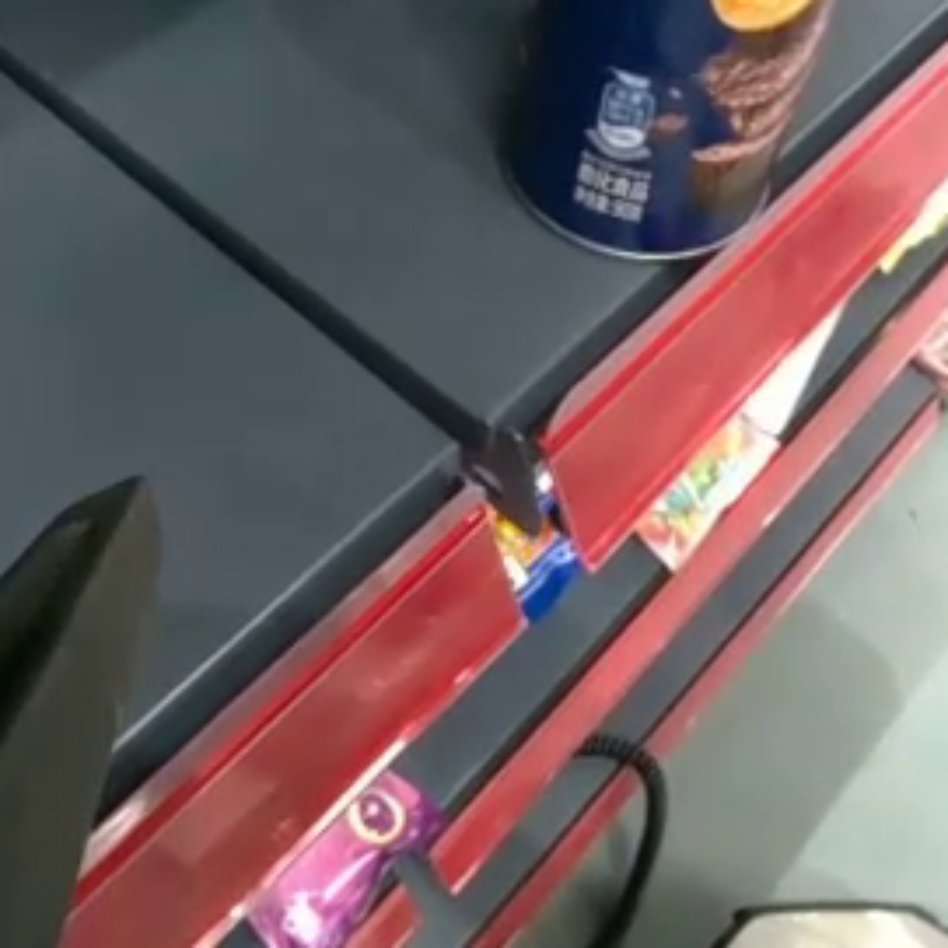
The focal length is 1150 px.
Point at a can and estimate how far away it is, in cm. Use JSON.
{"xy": [676, 33], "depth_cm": 22.1}
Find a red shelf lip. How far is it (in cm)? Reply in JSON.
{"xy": [683, 369], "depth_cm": 28.1}
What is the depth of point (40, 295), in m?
0.25
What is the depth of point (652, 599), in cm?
69.8
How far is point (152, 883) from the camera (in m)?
0.21
